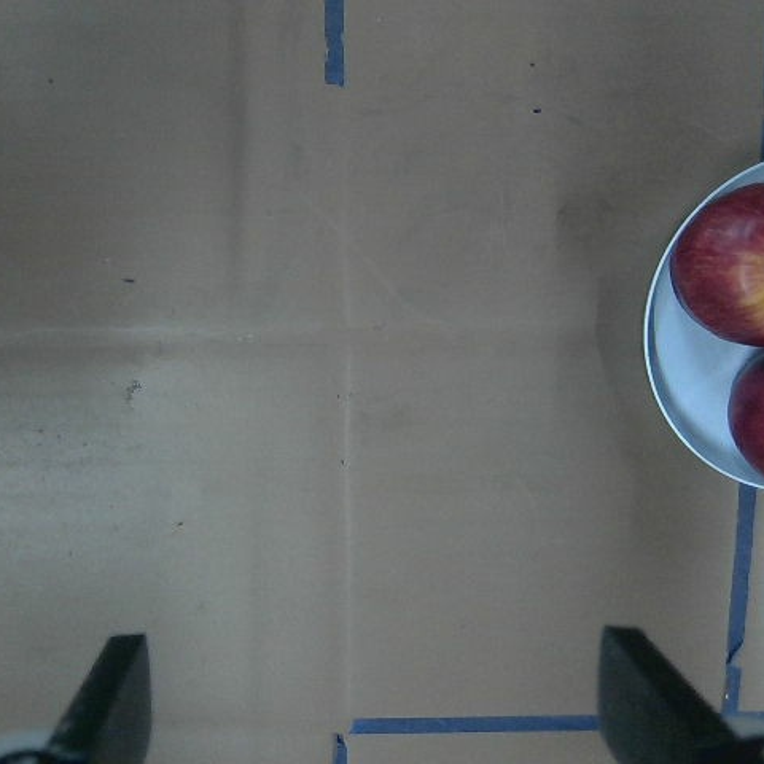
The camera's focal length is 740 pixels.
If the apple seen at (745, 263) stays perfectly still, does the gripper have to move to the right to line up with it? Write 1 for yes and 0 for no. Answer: 1
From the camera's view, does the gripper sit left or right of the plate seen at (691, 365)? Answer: left
